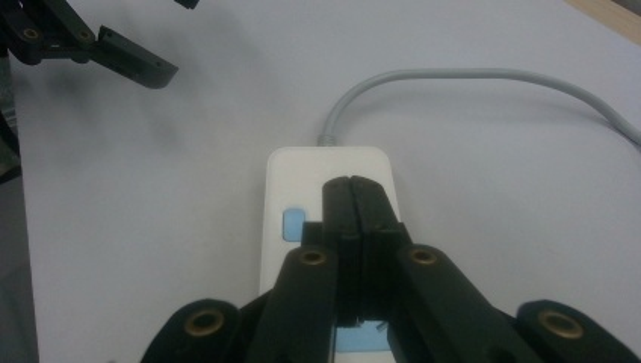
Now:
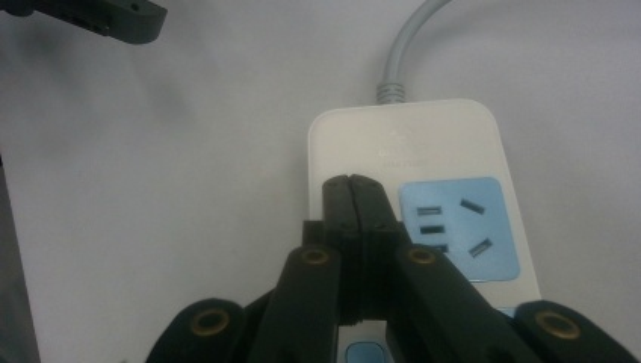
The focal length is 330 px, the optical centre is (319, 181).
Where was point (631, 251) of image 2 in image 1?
[475, 253]
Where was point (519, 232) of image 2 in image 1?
hidden
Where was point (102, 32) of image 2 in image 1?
[133, 81]
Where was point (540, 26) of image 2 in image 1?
[429, 110]
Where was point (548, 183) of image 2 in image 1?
[428, 208]
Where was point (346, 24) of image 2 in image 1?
[302, 95]
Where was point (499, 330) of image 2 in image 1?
on the gripper
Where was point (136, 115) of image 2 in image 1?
[139, 142]
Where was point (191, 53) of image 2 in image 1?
[187, 103]
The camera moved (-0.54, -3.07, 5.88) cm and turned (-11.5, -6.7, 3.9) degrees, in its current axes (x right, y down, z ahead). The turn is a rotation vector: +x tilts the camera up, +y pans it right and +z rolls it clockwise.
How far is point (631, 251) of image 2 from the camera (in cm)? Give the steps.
Same point in image 1: (475, 253)
Lens distortion: small
With the camera's turn undone = (475, 253) rotated by (11.5, 6.7, -3.9) degrees = (524, 176)
Parallax in x = 524 - 631 = -107 px
Pixels from centre = 524 - 319 = 205 px
Depth = (focal length * move right - pixels from centre * move ahead) / parallax = (330 * (-0.54) - 205 * 5.88) / (-107) = (-178.2 - 1205.4) / (-107) = -1383.6 / (-107) = 12.9 cm
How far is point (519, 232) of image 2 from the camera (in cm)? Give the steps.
Same point in image 1: hidden, so can't triangulate
Depth ≈ 10.6 cm
